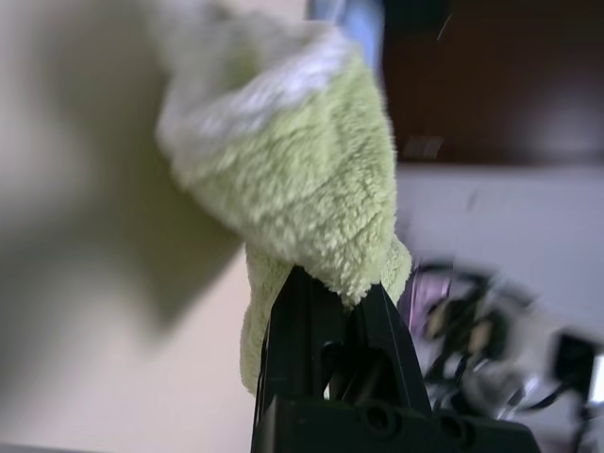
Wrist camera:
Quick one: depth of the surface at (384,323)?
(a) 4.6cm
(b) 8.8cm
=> (b) 8.8cm
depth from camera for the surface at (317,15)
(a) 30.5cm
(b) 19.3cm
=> (a) 30.5cm
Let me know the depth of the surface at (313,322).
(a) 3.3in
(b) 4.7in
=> (a) 3.3in
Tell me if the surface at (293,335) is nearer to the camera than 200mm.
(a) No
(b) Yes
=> (b) Yes
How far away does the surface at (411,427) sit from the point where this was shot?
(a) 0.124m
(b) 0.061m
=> (b) 0.061m
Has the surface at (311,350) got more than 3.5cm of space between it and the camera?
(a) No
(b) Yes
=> (b) Yes
